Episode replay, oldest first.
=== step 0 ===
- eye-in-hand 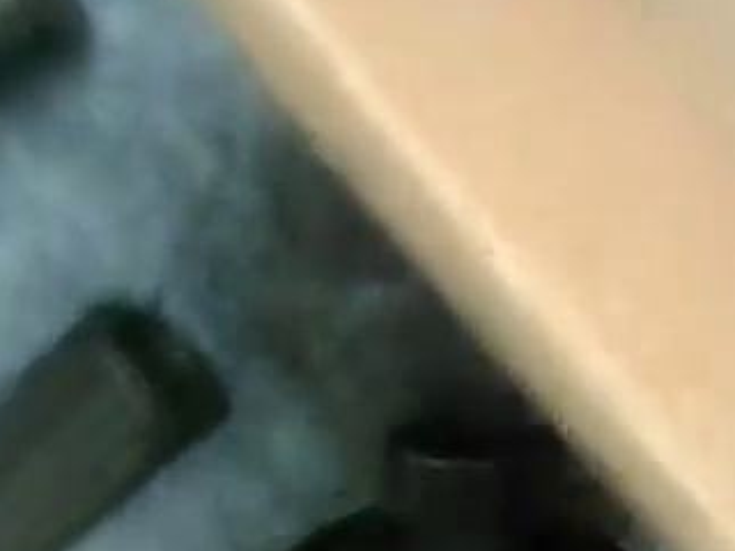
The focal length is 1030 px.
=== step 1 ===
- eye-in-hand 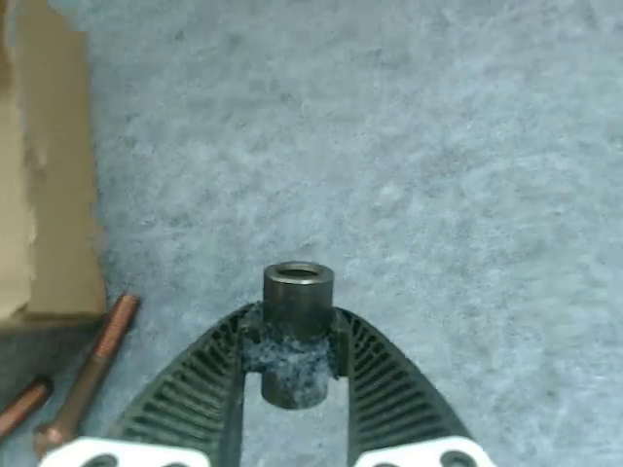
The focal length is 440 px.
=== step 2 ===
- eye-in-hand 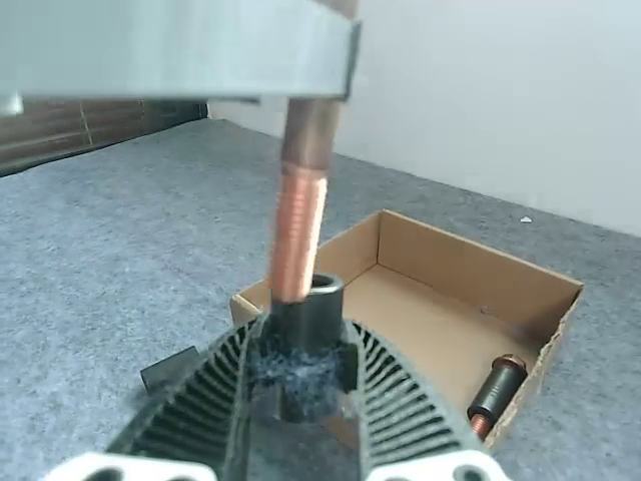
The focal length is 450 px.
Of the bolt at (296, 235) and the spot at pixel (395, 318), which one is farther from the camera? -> It's the spot at pixel (395, 318).
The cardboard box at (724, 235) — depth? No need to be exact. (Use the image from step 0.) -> I'd estimate 9 centimetres.
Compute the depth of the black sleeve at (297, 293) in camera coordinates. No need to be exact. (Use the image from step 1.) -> 10 centimetres or so.
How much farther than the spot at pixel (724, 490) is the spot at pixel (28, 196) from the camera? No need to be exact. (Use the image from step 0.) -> I'd say 6 centimetres.
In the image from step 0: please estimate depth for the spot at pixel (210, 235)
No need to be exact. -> Roughly 12 centimetres from the viewpoint.
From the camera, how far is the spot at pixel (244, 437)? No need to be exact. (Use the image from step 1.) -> Roughly 18 centimetres from the viewpoint.
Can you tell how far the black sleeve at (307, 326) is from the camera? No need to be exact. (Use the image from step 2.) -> I'd say 10 centimetres.
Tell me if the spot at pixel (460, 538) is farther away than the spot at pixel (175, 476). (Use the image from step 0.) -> No
